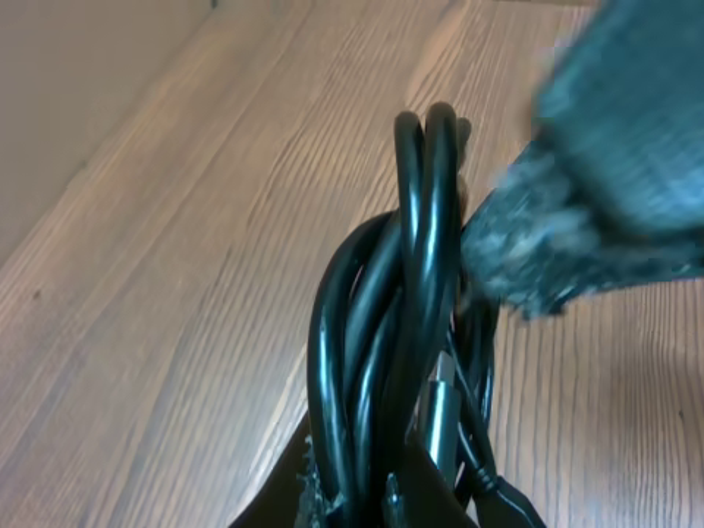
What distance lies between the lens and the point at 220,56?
0.712m

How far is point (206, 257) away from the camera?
51.2 centimetres

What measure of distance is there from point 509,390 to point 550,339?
0.060 m

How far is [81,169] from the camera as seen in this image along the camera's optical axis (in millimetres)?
617

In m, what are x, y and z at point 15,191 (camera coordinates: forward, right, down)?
(0.546, -0.379, -0.082)

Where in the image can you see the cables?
(404, 323)

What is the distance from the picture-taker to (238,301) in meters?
0.476

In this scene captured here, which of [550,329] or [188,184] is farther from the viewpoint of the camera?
[188,184]

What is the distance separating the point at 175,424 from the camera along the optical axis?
0.418 meters

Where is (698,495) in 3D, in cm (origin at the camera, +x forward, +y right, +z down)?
(33.1, 25.0, 16.7)

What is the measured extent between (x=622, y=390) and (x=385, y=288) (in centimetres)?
37.4

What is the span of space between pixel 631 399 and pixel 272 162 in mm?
444

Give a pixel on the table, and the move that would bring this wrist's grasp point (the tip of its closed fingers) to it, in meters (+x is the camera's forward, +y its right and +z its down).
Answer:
(118, 294), offset (0.407, -0.245, -0.002)

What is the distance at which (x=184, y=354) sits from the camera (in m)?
0.454

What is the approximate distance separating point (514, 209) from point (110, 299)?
0.504 m

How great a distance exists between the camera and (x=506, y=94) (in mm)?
580

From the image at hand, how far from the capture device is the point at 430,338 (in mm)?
82

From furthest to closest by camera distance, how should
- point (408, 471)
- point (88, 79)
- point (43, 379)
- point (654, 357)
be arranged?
point (88, 79), point (43, 379), point (654, 357), point (408, 471)

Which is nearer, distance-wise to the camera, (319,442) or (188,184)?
(319,442)
